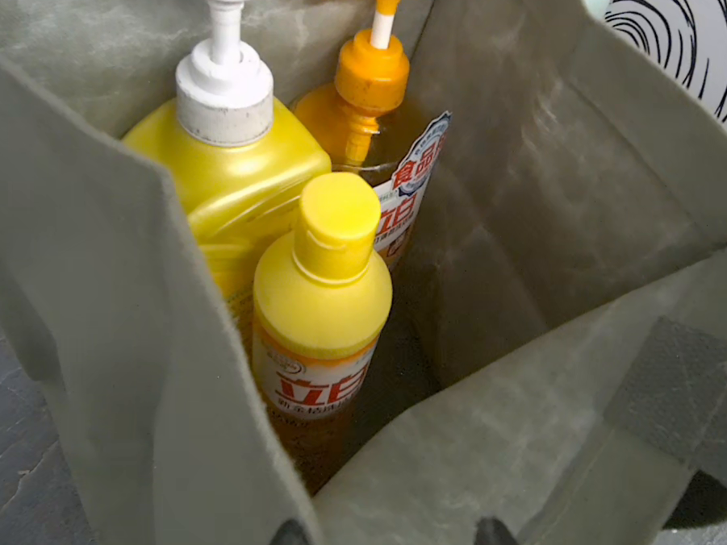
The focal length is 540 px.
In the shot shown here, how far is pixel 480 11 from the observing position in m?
0.25

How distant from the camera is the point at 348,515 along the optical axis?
16.1 centimetres

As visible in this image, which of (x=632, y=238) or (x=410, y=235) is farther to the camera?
(x=410, y=235)

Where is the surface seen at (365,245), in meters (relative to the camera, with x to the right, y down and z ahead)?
(0.001, -0.009, 0.181)

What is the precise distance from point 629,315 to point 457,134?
142 millimetres

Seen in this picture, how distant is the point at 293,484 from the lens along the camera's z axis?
9.6 cm

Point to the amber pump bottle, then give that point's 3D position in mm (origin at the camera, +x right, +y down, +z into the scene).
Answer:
(366, 95), at (2, -81, 258)

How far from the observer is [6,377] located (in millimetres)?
371

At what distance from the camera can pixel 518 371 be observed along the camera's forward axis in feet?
0.67

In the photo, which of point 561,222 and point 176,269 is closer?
point 176,269

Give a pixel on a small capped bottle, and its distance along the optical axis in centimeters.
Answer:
[320, 296], 19.5 centimeters

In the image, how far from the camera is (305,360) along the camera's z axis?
0.21 m

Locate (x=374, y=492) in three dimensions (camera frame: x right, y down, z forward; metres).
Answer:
(0.004, 0.063, 0.172)

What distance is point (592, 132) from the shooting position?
8.46 inches

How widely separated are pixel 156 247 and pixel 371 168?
16.8 centimetres

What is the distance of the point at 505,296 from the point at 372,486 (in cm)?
15.9

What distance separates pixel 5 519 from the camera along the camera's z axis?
32.9cm

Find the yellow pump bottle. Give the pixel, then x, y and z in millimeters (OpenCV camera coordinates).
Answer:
(233, 160), at (-49, -40, 207)

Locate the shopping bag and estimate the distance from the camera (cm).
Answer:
(585, 211), 23.1 cm

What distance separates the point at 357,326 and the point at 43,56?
133 mm

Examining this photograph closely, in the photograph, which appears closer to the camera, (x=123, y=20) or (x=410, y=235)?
(x=123, y=20)
